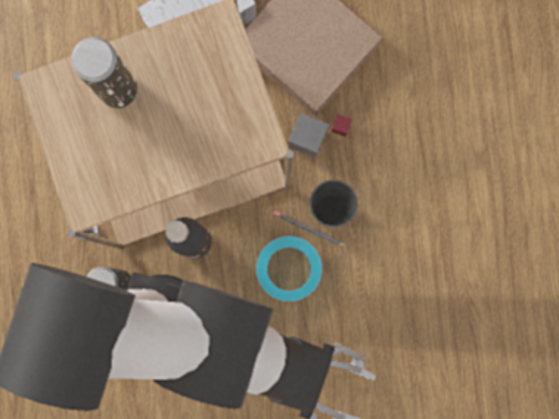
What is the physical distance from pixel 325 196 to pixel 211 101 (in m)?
0.355

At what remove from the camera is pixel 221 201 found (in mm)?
1258

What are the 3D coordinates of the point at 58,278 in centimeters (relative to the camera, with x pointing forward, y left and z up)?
(58.2, 18.0, -5.6)

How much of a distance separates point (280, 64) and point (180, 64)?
306mm

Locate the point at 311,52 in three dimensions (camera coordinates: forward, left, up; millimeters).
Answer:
(1259, -54, 266)

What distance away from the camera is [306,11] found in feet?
4.156

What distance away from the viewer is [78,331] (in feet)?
1.907

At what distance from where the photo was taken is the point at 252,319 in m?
0.688

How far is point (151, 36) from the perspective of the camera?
0.991m

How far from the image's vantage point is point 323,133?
48.62 inches

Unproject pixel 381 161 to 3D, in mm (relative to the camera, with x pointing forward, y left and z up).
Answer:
(1282, -176, 82)

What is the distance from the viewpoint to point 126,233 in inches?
49.29

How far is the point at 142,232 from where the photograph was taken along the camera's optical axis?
1.252 m

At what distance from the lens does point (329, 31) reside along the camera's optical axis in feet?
4.143
